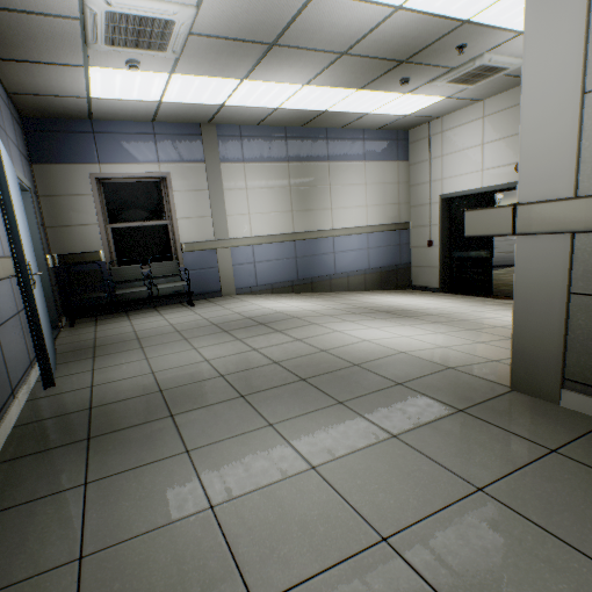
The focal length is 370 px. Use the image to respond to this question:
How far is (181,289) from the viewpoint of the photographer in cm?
709

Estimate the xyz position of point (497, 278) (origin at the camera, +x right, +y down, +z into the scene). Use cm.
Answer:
(550, -47, 1056)

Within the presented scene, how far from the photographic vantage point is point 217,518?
4.75ft

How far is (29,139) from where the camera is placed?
5.88 metres

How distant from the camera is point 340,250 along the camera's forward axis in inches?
349

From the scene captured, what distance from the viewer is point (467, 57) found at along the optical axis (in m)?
5.55

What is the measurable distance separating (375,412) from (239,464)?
0.89 meters

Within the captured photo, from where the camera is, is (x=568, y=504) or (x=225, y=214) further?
(x=225, y=214)

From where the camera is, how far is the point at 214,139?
7.22m

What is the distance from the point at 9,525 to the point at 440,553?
1730mm

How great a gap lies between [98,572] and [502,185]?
332 inches

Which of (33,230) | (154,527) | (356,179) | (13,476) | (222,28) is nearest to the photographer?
(154,527)

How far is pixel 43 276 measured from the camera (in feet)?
17.7

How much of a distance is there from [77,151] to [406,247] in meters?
7.55

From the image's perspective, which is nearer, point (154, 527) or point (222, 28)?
point (154, 527)

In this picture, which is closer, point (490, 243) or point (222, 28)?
point (222, 28)

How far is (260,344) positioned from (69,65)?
13.2 ft

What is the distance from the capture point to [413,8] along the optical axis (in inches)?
164

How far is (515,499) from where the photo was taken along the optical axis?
1.46m

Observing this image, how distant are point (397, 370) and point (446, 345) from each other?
0.99 metres

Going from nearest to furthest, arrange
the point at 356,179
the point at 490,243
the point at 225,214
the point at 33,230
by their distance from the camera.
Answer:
the point at 33,230
the point at 225,214
the point at 490,243
the point at 356,179

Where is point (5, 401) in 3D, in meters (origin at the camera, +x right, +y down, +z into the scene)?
(-2.00, 0.72, 2.41)

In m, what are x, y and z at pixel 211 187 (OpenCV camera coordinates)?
(-1.66, -2.10, 7.28)
